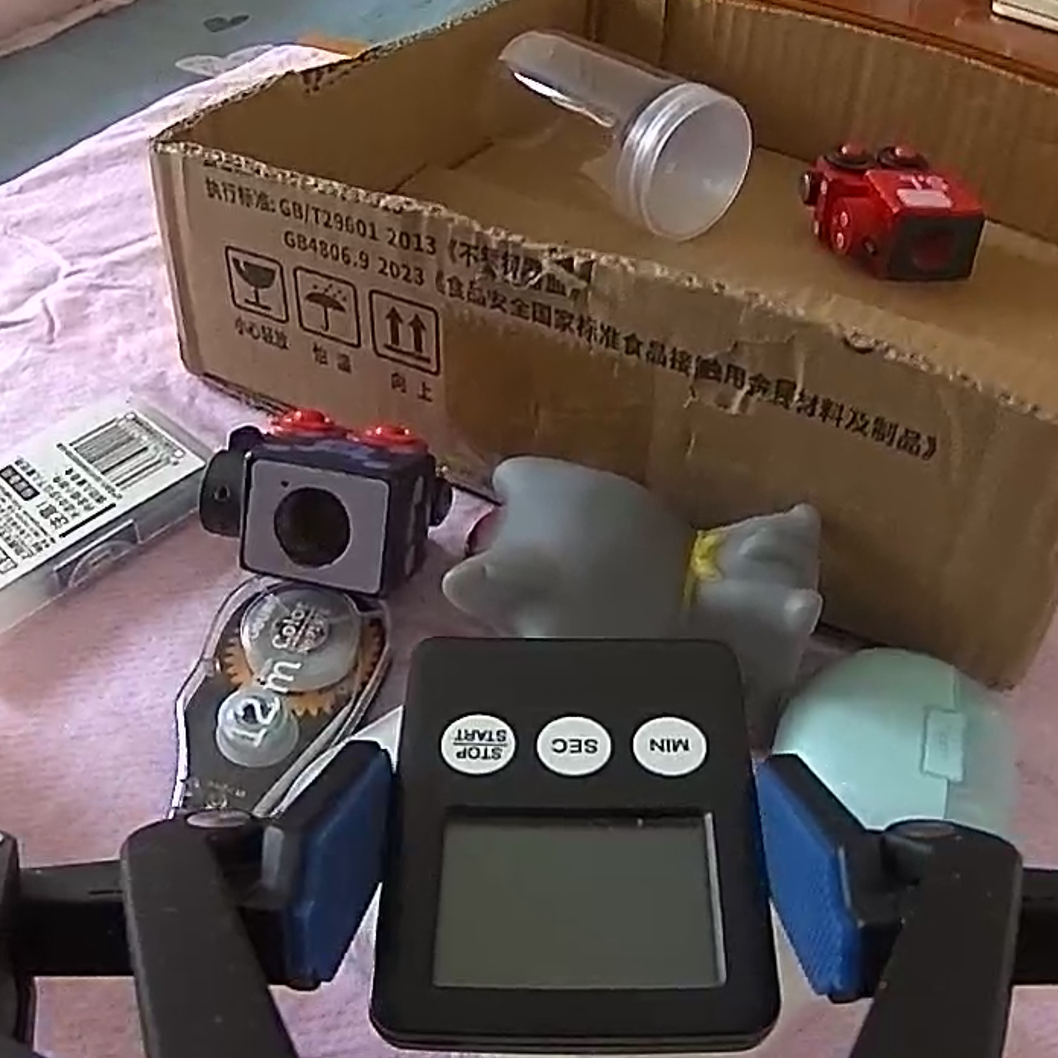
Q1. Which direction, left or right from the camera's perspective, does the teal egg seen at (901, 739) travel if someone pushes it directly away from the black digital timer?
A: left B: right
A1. B: right

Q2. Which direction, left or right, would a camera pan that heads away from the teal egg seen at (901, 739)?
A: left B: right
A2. A: left

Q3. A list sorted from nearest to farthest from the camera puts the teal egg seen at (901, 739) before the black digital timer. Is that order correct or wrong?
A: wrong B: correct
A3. A: wrong

